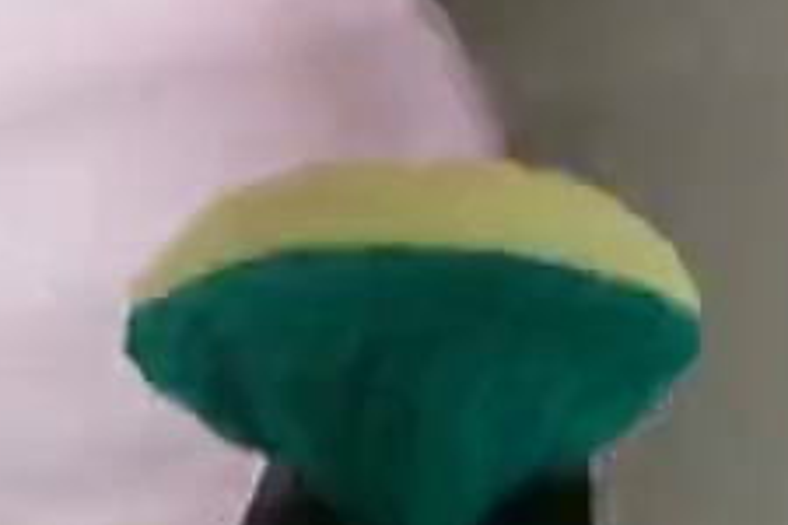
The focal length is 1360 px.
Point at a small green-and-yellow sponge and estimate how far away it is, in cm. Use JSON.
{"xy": [415, 365], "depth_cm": 13.1}
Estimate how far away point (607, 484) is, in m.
0.33
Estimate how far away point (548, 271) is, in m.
0.14
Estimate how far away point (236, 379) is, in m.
0.13
